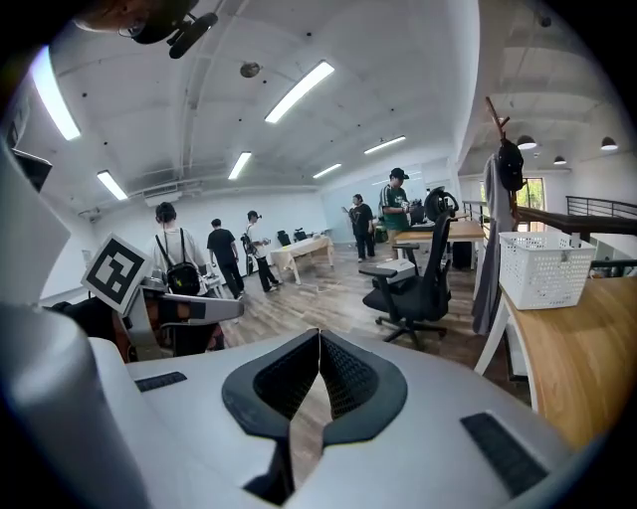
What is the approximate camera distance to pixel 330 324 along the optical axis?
1.602 meters

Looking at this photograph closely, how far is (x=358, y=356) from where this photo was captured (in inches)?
2.71

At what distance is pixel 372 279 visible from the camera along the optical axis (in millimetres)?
1208

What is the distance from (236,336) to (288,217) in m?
4.491

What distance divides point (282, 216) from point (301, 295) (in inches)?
144.02

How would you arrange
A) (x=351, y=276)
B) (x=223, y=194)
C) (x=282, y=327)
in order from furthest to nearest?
(x=223, y=194)
(x=351, y=276)
(x=282, y=327)

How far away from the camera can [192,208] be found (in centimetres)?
322.0

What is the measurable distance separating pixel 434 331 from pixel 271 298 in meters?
2.460

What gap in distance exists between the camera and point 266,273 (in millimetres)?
2901

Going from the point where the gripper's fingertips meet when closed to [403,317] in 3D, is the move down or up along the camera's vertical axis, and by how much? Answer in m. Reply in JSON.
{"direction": "down", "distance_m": 0.338}

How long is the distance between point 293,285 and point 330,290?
92.2 centimetres

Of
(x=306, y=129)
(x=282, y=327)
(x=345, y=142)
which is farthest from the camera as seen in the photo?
(x=345, y=142)

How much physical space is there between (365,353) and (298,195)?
619.7 cm

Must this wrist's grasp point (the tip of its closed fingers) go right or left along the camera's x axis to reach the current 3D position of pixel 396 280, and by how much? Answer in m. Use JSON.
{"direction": "right", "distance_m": 0.575}

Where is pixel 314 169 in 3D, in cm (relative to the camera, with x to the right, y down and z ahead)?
(-28.3, -354.3, 559.9)

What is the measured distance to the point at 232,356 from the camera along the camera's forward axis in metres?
0.060

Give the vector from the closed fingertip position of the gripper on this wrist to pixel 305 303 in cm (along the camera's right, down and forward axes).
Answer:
(-23.3, 66.4, 209.2)

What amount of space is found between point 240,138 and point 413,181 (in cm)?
506.5

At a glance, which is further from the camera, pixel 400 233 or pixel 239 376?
pixel 400 233

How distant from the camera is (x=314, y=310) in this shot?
1.962 m

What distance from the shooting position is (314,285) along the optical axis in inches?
109.93

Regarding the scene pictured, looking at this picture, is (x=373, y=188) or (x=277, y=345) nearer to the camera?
(x=277, y=345)

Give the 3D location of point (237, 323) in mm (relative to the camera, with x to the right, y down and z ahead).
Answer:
(-1242, 1002, 1954)

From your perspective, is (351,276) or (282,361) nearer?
(282,361)

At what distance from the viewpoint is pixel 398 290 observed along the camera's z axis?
3.323 ft

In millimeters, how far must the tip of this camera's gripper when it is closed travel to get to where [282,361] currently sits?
41

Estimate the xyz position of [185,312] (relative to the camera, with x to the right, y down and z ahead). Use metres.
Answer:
(-0.139, 0.058, 0.117)
